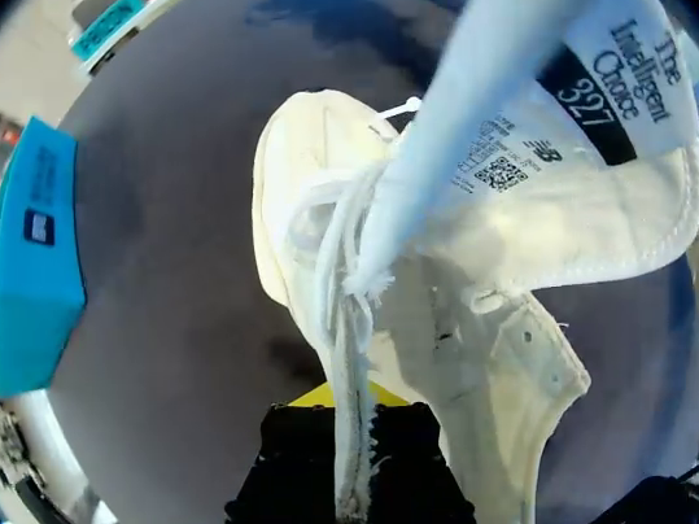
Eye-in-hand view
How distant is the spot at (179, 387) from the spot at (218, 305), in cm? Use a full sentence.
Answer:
The vector from the spot at (218, 305) to the spot at (179, 387) has a length of 8.9 centimeters.
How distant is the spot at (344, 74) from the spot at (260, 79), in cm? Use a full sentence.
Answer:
The vector from the spot at (260, 79) to the spot at (344, 74) has a length of 8.8 centimeters.
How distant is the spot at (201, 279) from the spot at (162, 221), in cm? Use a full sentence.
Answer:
The vector from the spot at (162, 221) to the spot at (201, 279) has a length of 7.9 centimeters.
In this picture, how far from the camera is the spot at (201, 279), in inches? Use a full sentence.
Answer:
The spot at (201, 279) sits 7.8 inches from the camera.
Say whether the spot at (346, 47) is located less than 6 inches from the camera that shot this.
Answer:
No.
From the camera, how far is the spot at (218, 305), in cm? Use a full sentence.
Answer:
From where the picture was taken, the spot at (218, 305) is about 19.4 centimeters away.
